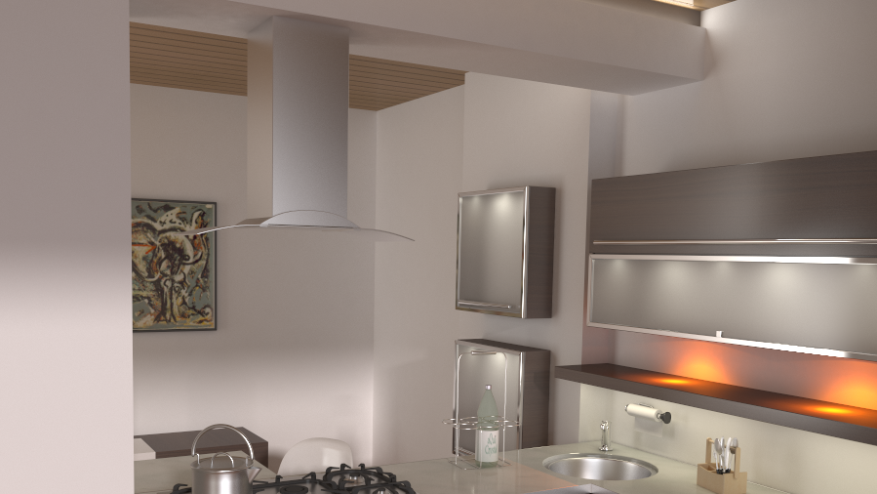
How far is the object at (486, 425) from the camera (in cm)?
338.9
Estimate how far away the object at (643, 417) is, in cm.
362.1
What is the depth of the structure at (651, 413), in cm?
361.8
